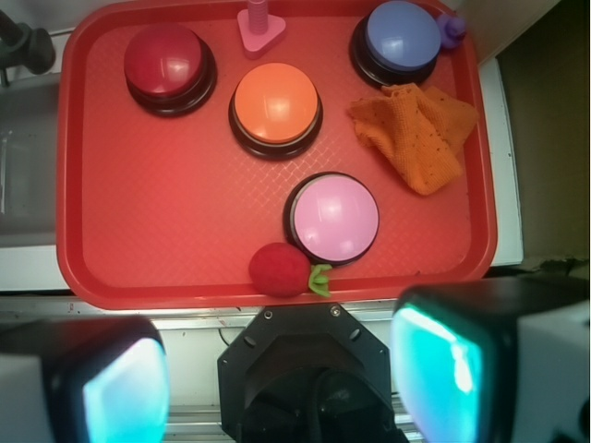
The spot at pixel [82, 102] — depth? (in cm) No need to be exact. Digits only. 29
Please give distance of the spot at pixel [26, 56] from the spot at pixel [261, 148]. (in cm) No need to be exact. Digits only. 26
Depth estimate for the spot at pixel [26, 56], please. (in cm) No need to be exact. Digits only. 27
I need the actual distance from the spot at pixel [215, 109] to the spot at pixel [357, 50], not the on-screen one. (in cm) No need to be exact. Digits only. 15
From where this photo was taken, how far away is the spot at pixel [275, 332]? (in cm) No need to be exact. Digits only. 26
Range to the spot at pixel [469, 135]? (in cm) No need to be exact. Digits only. 30
